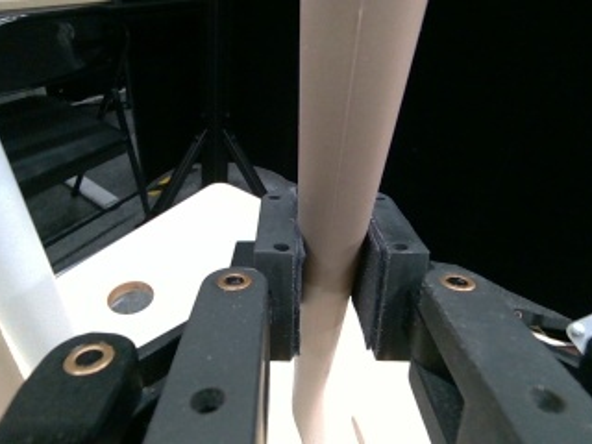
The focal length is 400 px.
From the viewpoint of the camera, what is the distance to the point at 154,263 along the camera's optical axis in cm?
49.0

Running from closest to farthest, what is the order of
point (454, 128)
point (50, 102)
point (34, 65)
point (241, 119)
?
point (34, 65) < point (454, 128) < point (50, 102) < point (241, 119)

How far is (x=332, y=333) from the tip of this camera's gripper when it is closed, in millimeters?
29

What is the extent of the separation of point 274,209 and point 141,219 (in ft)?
4.998

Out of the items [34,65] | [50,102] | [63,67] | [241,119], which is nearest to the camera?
[34,65]

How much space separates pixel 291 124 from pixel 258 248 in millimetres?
1379

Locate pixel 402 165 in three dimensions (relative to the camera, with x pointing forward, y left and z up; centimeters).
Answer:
(122.3, -32.3, 17.2)

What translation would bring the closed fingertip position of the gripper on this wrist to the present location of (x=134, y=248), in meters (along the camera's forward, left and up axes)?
(0.396, 0.215, -0.032)

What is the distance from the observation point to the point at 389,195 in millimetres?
1296

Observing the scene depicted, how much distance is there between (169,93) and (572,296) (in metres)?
1.381

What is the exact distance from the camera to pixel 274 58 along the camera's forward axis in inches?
52.29

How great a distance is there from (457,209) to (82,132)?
1097 mm

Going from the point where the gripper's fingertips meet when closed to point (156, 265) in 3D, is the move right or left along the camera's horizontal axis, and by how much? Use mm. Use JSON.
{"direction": "left", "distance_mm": 180}

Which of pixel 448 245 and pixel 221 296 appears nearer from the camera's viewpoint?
pixel 221 296

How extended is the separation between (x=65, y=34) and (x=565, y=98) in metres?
1.141

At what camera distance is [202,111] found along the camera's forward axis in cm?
146.5

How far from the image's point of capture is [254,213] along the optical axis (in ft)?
1.953

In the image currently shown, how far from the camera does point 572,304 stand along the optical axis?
1.117m

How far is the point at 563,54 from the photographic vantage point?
880 mm

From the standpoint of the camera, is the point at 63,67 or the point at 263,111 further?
the point at 263,111

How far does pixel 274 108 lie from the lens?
1.428 m

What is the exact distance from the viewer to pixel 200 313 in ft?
0.218

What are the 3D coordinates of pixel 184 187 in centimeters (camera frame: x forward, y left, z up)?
(168.6, 46.9, 14.3)

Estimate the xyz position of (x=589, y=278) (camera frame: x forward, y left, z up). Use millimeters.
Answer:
(1064, -783, -151)

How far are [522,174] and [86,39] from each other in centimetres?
114.3

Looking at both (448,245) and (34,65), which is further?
(448,245)

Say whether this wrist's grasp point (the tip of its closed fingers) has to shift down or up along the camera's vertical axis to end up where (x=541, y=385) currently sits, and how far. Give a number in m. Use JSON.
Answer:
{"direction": "down", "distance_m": 0.019}
